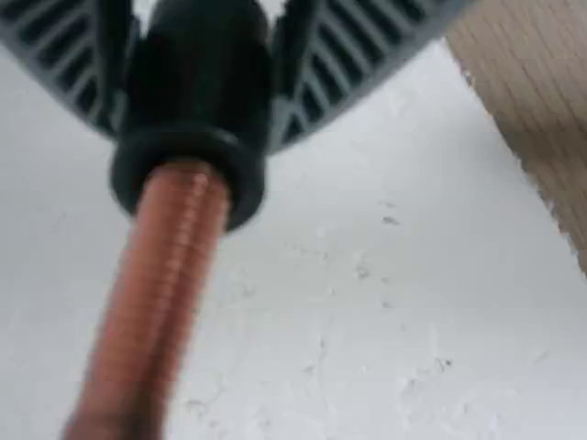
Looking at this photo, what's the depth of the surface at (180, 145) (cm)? That's 5.7 centimeters.
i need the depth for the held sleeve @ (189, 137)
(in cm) Depth: 5.6 centimeters.
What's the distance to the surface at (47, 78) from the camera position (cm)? Maybe 5.9 centimeters.
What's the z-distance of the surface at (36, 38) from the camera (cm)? I'd say 5.4 centimeters.
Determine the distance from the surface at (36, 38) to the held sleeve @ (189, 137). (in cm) Just about 2.3 centimeters.
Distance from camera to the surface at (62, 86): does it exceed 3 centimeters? yep
